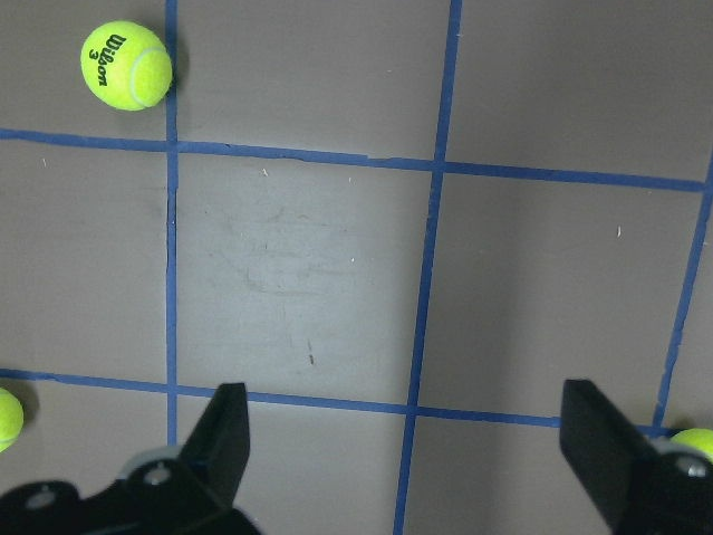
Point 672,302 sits 48cm from the camera.
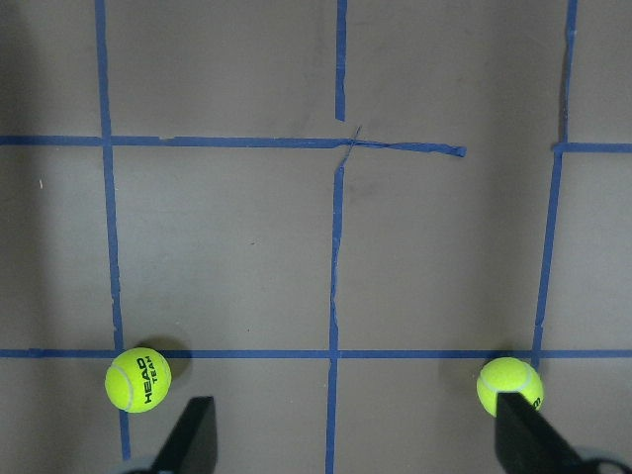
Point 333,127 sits 49cm from the camera.
